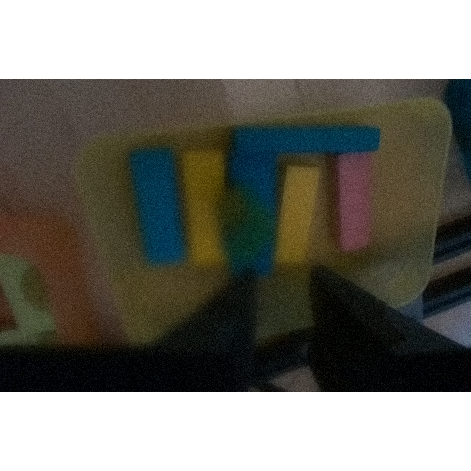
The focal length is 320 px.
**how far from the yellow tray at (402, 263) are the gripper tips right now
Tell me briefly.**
I estimate 141 millimetres.

